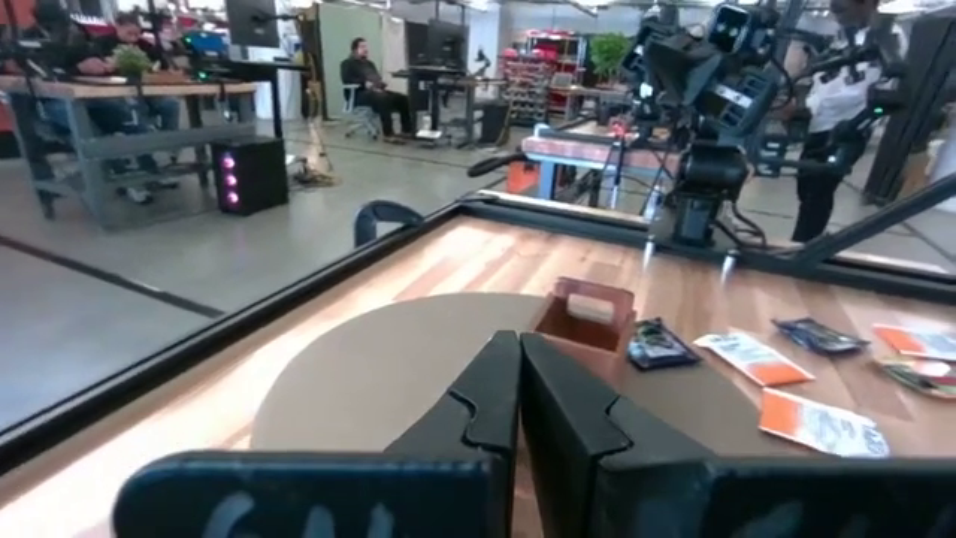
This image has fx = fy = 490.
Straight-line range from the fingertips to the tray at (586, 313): 13.9 inches.
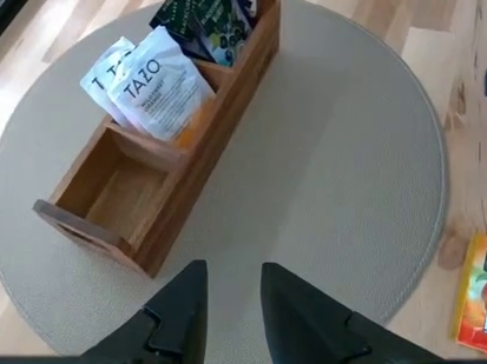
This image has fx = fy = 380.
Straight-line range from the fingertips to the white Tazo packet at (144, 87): 7.9 inches.
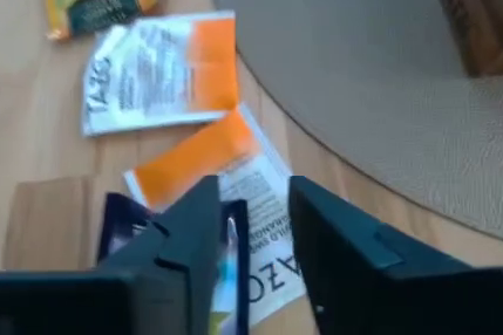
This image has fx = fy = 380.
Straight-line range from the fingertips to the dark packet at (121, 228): 3.1 inches.
